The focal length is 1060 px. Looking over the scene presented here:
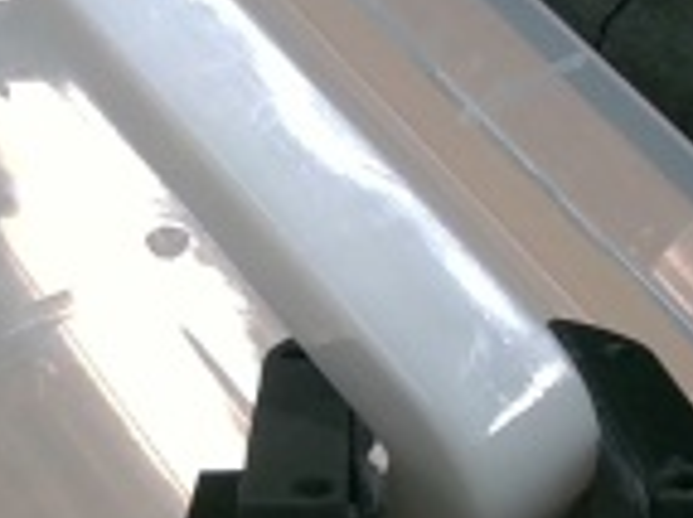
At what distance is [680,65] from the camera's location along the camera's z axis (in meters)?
1.519

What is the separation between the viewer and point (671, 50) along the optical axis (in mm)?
1533

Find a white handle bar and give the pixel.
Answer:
(215, 94)

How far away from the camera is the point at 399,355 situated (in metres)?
0.089

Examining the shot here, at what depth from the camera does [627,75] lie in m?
1.486

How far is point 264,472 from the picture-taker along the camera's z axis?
80mm

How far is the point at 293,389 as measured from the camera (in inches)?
3.71
